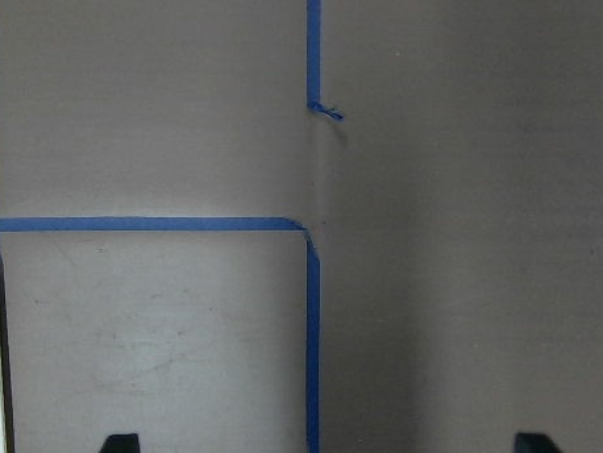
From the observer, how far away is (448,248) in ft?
1.528

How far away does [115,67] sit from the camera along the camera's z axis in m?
0.443

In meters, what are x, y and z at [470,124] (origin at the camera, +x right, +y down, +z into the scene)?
(0.126, -0.076, 0.458)

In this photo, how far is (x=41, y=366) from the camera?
460mm

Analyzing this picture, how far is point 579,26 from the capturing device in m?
0.456

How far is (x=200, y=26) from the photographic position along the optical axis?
0.443 m

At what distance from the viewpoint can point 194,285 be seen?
0.460m

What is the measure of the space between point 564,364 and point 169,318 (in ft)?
1.005

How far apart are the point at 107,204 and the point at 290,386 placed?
0.642ft

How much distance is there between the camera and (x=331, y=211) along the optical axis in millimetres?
459

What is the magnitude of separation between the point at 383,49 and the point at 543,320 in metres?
0.239

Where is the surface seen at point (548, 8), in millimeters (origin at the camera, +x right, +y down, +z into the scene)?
(181, -160, 453)

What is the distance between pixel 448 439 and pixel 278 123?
27.7 cm

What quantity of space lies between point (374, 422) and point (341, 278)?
0.380 feet

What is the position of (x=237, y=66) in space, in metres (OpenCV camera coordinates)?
(-0.047, -0.117, 0.447)

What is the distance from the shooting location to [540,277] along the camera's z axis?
47.1 centimetres

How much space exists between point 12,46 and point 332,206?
0.261m

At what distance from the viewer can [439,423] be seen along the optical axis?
478mm
